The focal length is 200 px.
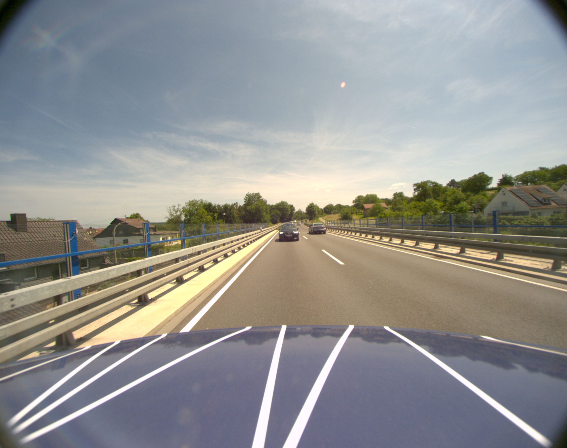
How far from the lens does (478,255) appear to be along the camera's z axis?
300 inches

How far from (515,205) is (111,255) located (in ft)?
212

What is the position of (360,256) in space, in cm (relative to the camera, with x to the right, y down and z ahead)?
(349, 137, 914)

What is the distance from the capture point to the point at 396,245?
11.6 m

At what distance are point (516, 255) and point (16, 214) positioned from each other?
104 feet

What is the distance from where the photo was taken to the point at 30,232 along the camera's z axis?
1778cm

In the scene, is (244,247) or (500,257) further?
(244,247)

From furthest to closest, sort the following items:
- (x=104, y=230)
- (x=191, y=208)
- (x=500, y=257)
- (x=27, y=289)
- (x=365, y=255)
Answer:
(x=191, y=208)
(x=104, y=230)
(x=27, y=289)
(x=365, y=255)
(x=500, y=257)

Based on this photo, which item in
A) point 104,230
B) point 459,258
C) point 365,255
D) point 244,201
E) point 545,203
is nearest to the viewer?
point 459,258

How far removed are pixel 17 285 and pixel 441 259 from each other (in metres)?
23.4

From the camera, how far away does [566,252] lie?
558 centimetres

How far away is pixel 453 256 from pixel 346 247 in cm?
523

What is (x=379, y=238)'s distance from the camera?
15.9m

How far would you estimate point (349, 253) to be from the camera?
9896 mm

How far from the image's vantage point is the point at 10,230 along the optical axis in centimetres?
1680

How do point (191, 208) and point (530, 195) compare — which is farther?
point (191, 208)

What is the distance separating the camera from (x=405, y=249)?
10.1 m

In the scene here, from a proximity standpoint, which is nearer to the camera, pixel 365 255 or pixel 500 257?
pixel 500 257

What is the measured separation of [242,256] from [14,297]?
15123mm

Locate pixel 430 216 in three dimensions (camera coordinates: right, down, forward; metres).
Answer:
(31.51, -2.20, 42.98)

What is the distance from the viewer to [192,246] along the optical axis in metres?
34.1

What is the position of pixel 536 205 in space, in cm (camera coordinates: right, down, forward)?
(5025, -404, 3976)

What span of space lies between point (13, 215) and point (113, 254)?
76.4ft
